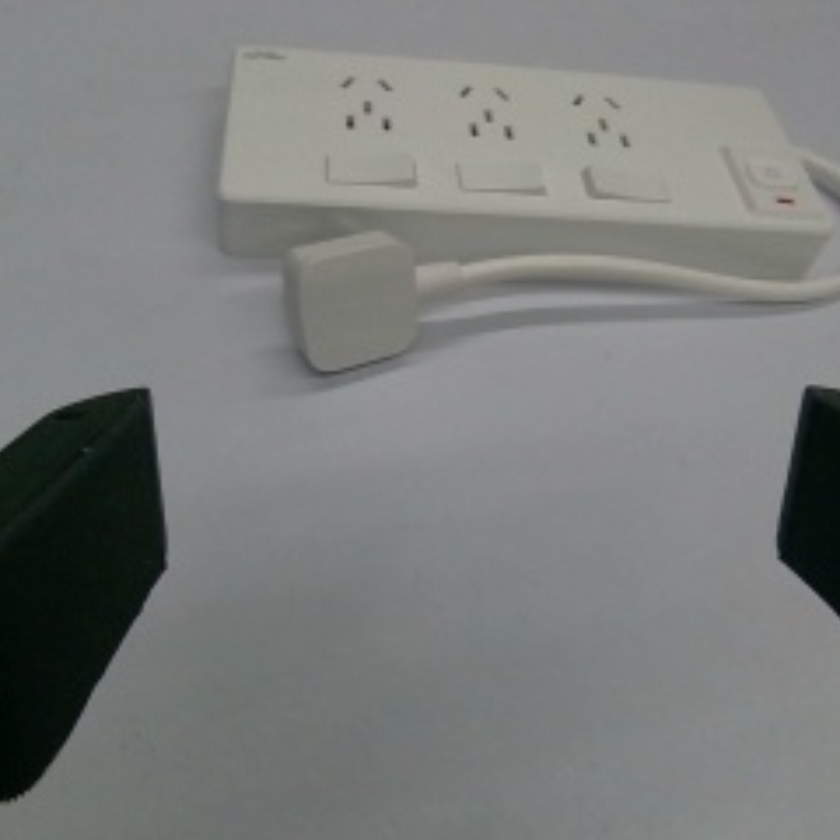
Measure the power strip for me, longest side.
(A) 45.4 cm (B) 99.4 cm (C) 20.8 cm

(C)

